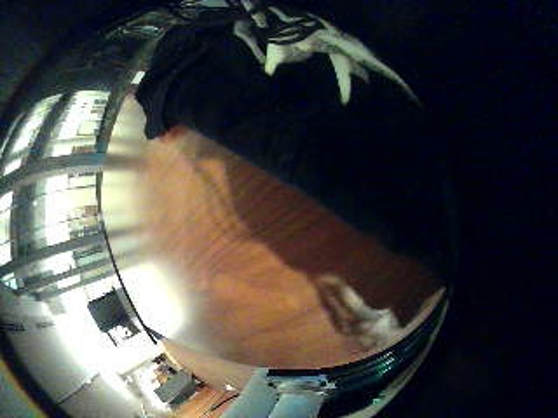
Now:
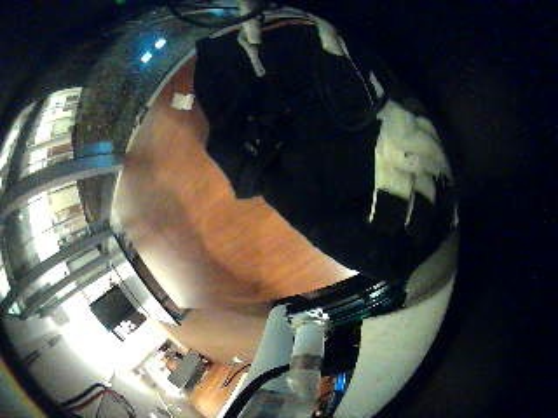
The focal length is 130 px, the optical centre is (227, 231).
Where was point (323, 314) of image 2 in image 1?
[328, 383]
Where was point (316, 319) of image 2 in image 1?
[312, 389]
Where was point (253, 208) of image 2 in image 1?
[174, 159]
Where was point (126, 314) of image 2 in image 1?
[123, 319]
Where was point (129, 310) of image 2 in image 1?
[127, 317]
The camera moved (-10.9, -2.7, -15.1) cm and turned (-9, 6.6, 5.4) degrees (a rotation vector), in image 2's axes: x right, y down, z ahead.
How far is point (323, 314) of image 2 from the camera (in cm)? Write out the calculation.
Match in image 1: (328, 383)
Lens distortion: too large to triangulate
Estimated depth ≈ 28.6 cm
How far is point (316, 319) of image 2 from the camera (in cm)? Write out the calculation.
Match in image 1: (312, 389)
Lens distortion: too large to triangulate
Estimated depth ≈ 29.7 cm
